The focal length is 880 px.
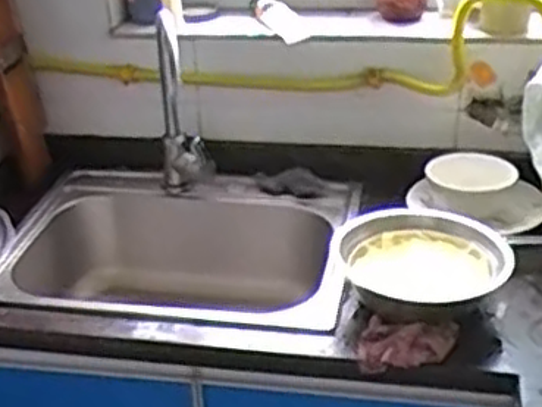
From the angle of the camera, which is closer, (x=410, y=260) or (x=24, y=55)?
(x=410, y=260)

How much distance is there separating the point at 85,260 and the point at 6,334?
303mm

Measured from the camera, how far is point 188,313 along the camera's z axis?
120.1cm

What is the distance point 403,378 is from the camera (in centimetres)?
111.2

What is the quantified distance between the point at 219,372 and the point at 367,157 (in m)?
0.51

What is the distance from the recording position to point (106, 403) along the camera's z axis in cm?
128.4

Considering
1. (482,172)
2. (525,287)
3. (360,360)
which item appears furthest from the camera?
(482,172)

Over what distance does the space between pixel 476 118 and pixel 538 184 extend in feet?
0.53

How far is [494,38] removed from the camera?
143.5 centimetres

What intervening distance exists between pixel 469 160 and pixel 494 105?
112mm

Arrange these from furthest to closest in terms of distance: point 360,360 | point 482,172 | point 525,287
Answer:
point 482,172
point 525,287
point 360,360

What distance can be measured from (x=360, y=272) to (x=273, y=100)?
0.37 m

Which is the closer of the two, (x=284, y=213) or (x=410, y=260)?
(x=410, y=260)

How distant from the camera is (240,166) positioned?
1.49 metres

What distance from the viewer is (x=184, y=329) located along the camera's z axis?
1170mm

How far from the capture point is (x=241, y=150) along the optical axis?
146.8 centimetres

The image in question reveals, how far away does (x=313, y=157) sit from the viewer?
1504 millimetres

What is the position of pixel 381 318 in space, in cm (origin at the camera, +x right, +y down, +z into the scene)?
(14.4, 15.0, 115.2)

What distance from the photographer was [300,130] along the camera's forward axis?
58.91 inches

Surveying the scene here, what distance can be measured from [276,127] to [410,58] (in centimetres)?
25.0

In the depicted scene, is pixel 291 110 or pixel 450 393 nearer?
pixel 450 393

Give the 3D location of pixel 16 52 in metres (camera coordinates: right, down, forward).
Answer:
(-0.405, -0.241, 1.385)

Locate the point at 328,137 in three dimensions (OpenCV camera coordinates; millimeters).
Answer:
(98, -113, 1506)
